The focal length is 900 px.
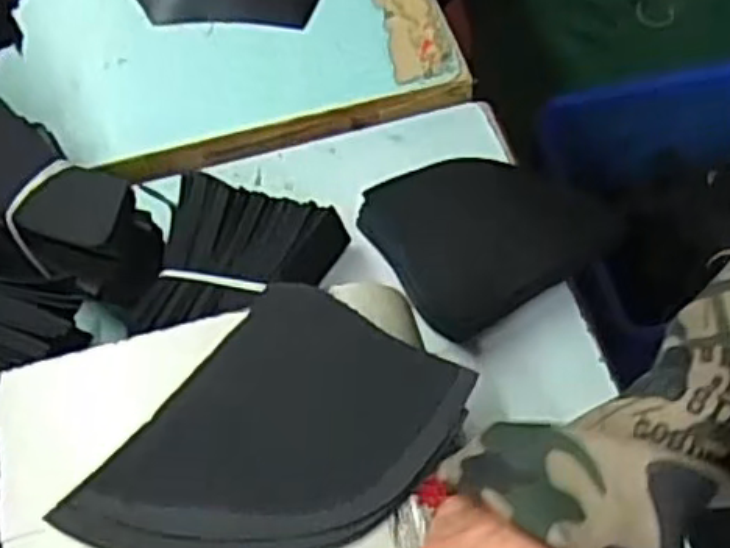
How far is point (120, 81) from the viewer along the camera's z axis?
764 mm

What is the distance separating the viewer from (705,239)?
4.367ft

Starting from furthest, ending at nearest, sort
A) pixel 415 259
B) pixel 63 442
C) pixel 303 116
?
pixel 303 116
pixel 415 259
pixel 63 442

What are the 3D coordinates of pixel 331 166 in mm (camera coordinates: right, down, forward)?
(-24, -84, 718)

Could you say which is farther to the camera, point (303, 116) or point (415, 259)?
point (303, 116)

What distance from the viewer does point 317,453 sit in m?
0.437

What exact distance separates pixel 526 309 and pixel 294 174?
21.3 cm

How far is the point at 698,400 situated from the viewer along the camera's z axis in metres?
0.325

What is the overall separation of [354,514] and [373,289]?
127mm

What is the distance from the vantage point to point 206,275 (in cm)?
60.1

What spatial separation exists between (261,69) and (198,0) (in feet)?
0.298

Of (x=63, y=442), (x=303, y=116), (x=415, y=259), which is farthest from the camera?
(x=303, y=116)

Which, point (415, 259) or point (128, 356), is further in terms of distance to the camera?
point (415, 259)

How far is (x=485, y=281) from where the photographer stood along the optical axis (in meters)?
0.616

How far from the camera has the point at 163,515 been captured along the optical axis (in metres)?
0.422

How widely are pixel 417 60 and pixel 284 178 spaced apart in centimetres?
15.6

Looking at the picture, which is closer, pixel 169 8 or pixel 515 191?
pixel 515 191

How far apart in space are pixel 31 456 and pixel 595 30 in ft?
5.433

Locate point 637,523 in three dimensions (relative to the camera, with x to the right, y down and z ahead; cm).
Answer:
(9.5, 8.7, 30.2)

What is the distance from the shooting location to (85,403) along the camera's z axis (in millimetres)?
467

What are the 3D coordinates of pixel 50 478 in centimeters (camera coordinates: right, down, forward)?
(-14.7, 9.8, 44.4)

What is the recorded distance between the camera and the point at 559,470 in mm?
313

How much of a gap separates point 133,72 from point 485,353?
0.378 meters
